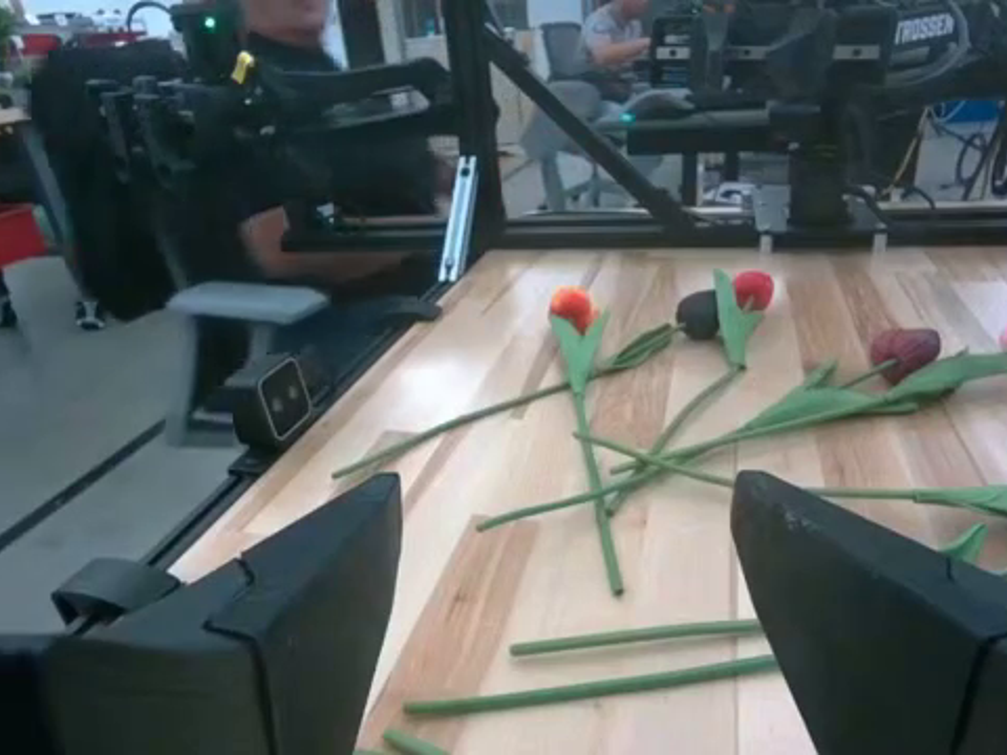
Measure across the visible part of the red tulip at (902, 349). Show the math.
Real span: about 4.3 cm
Opposite edges: (875, 366), (934, 330)
Span in the image = sqrt((934 - 875)^2 + (366 - 330)^2) = 69 px
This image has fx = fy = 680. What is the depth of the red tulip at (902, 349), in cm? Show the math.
Depth = focal length * real span / span in the image = 680 * 4.3 / 69 = 42.4 cm
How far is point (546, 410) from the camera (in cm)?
45.3
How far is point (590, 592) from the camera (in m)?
0.304
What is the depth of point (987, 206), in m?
0.708
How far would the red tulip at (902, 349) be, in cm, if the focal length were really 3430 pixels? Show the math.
Depth = focal length * real span / span in the image = 3430 * 4.3 / 69 = 213.8 cm
